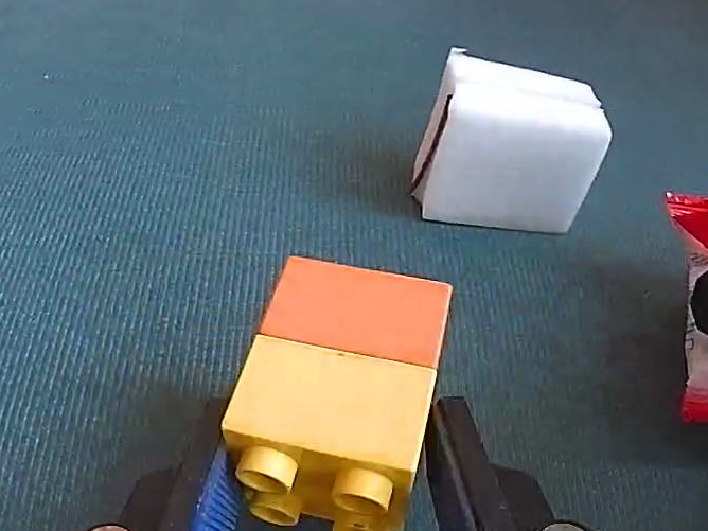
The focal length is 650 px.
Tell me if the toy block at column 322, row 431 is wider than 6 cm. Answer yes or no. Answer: No
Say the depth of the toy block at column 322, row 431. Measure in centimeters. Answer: 10.0 cm
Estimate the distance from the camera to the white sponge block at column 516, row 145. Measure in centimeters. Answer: 18.6 cm
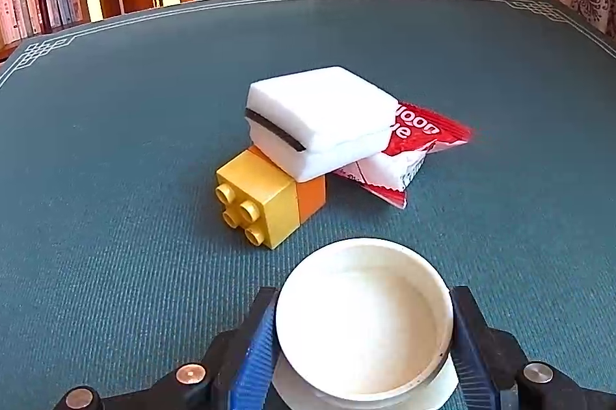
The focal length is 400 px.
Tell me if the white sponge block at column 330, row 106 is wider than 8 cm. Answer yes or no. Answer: No
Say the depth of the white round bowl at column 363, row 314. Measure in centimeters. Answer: 11.1 cm
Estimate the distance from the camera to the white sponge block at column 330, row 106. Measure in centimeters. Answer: 16.1 cm
